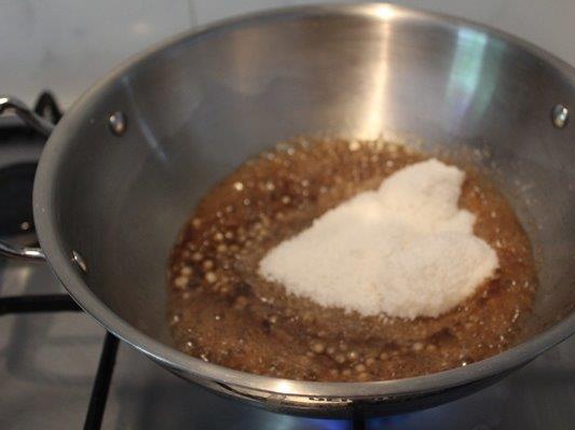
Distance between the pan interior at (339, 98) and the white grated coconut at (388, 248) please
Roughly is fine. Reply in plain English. Measured point to point, the pan interior at (339, 98) and the white grated coconut at (388, 248) are 11 cm apart.
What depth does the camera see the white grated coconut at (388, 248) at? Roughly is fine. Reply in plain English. The range from the camera to the white grated coconut at (388, 248) is 48 cm.
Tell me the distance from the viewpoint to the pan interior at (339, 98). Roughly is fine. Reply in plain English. Looking through the camera, the pan interior at (339, 98) is about 55 cm away.
